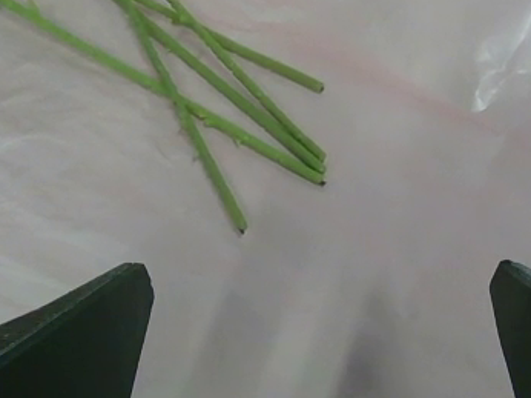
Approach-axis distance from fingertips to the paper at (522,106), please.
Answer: 6.0 in.
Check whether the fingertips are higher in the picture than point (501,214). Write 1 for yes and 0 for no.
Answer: 0.
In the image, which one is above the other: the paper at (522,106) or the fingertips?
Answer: The paper at (522,106).
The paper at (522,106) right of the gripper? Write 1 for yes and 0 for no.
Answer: 1
